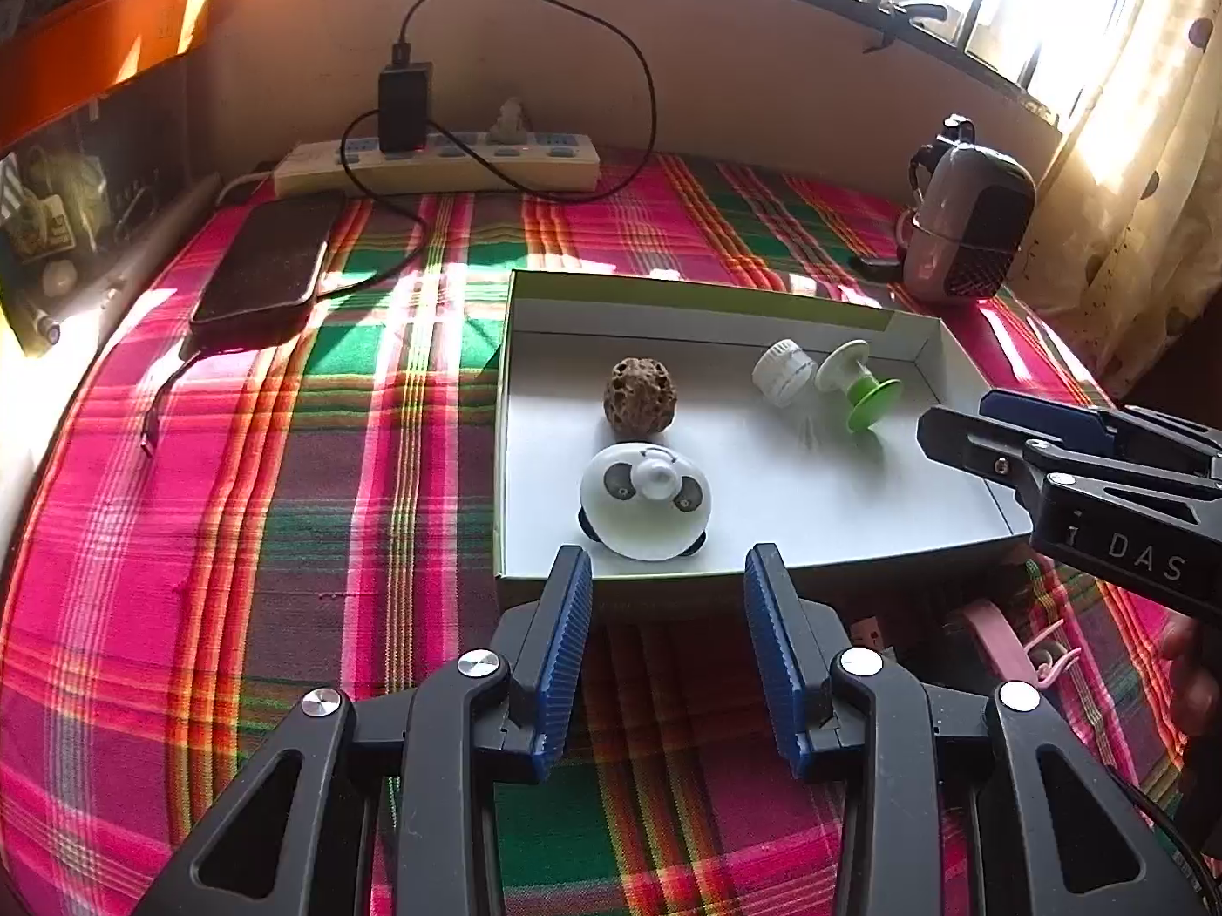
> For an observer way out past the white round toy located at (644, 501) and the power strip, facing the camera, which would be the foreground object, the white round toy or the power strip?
the power strip
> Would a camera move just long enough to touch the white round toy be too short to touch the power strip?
yes
